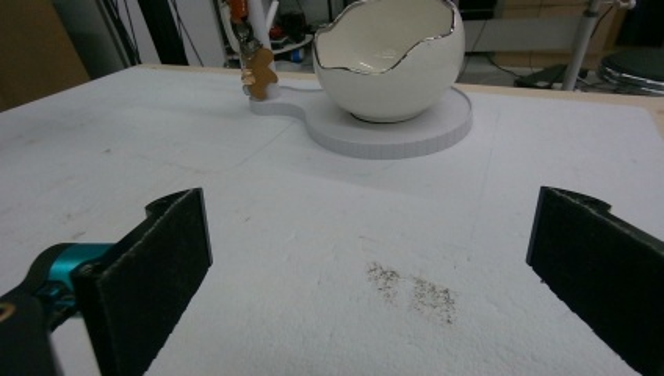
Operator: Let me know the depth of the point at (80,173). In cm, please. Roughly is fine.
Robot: 33cm
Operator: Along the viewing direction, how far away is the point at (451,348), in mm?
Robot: 156mm
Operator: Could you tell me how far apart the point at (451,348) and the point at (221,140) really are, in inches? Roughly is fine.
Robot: 12in
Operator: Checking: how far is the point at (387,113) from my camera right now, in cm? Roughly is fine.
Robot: 30cm
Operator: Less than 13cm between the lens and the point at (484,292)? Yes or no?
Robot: No
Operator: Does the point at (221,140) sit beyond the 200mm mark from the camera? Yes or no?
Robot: Yes
